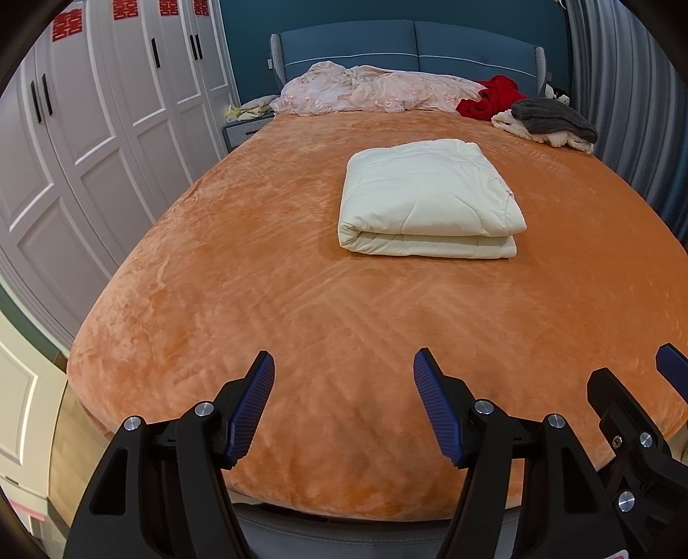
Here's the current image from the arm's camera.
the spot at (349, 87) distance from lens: 1.147 meters.
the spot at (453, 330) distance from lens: 0.284 meters.
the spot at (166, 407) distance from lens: 0.237 meters.
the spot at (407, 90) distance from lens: 1.094 meters.
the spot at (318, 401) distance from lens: 0.246 meters.
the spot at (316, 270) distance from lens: 0.376 meters.
